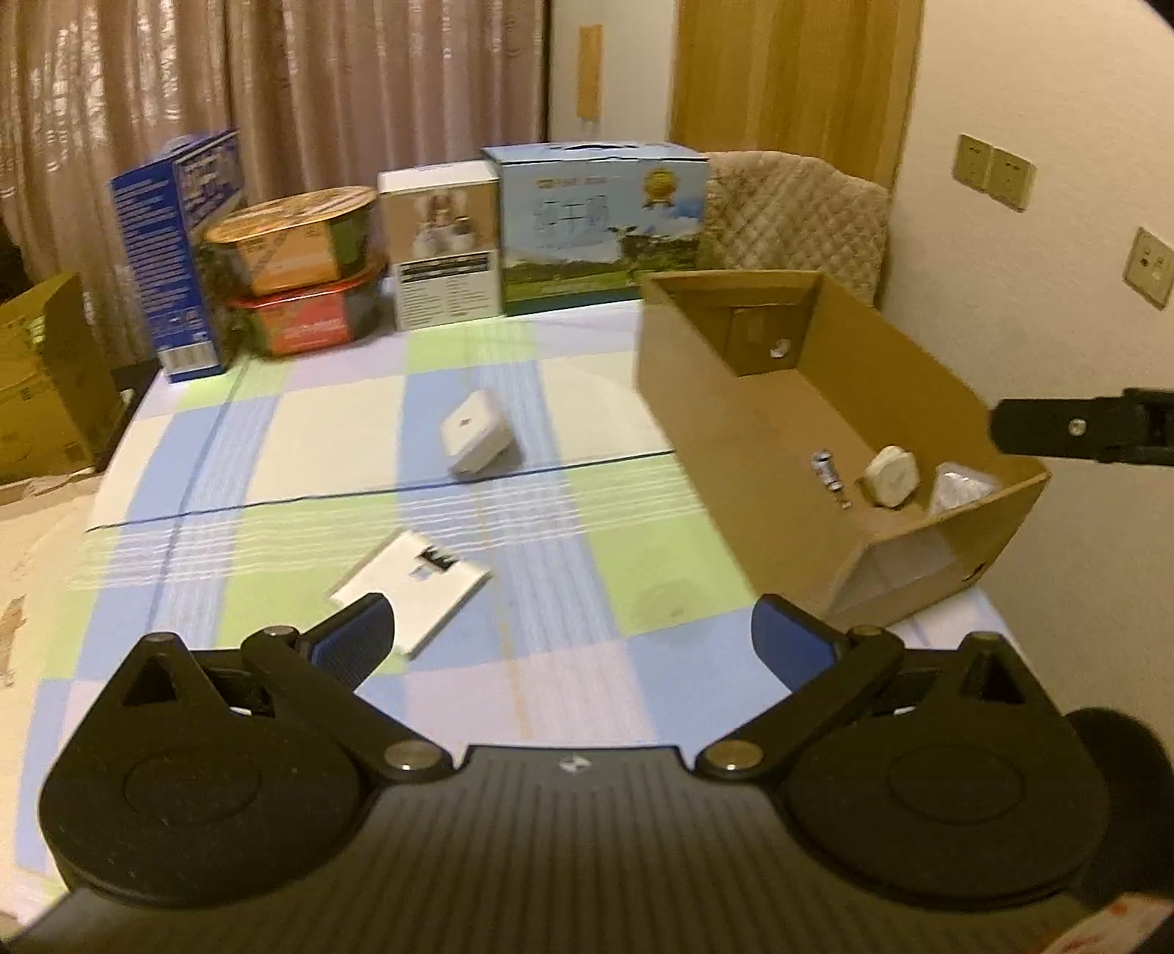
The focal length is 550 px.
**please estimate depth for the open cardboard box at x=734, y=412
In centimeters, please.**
35.9 cm, roughly.

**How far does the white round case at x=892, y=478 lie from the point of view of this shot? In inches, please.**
16.7 in, roughly.

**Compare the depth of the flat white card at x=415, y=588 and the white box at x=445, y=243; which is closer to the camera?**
Should be the flat white card.

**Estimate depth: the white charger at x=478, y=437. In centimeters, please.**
43.8 cm or so.

